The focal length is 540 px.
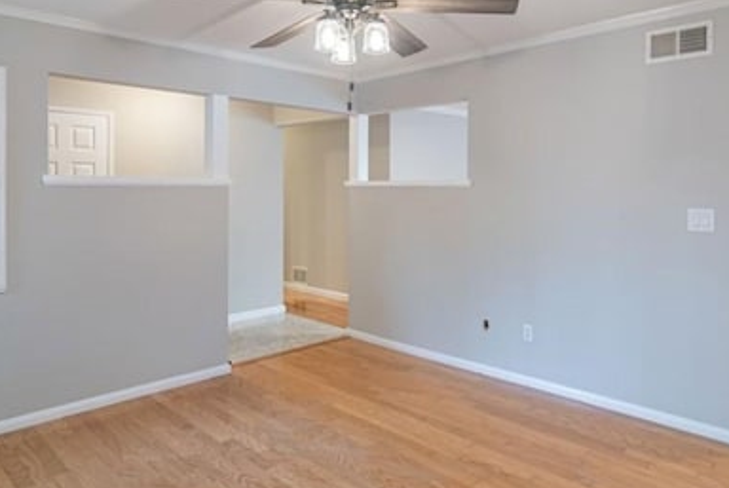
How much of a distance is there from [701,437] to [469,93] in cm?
270

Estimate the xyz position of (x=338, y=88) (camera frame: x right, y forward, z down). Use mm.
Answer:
(-244, 4960, -1481)

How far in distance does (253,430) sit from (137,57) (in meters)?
2.55

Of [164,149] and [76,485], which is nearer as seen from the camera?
[76,485]

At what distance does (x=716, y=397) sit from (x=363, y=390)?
2.16 metres

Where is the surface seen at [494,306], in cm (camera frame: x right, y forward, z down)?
(99, 424, 45)

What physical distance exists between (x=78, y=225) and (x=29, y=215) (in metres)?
0.29

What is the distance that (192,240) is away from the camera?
4.00 m

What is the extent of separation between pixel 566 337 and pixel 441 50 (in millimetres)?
2283

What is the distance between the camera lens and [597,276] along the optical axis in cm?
367

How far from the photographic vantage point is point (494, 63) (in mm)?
4030

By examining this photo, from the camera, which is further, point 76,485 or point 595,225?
point 595,225

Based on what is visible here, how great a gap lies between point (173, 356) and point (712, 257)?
140 inches

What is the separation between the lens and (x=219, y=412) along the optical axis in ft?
11.7

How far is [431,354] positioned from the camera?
472cm

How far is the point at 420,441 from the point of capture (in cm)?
322

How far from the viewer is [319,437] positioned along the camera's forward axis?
3244mm

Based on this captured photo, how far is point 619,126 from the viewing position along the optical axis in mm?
3457

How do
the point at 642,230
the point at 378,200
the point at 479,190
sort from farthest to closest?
the point at 378,200 → the point at 479,190 → the point at 642,230

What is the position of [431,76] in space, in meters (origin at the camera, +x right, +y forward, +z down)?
(0.57, 4.48, -1.43)

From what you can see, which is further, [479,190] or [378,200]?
[378,200]

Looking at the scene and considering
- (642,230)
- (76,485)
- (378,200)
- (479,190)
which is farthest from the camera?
(378,200)

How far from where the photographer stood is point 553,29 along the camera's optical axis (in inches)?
139
